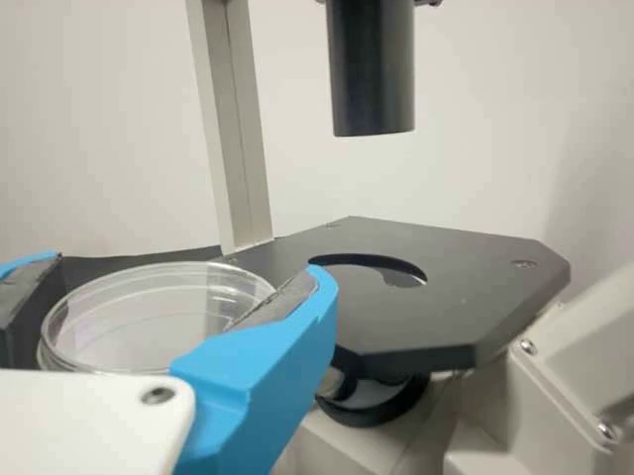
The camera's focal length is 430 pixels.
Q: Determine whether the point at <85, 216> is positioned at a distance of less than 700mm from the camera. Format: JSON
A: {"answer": false}
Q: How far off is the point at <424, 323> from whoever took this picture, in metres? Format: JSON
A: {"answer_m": 0.185}
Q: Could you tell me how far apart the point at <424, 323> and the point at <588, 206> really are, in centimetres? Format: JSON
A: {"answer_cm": 26.9}
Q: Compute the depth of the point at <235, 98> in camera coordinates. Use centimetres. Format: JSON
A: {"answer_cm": 33.0}
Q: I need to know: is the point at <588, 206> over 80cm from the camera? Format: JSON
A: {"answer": false}
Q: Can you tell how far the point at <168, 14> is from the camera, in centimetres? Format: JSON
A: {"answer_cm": 91.3}
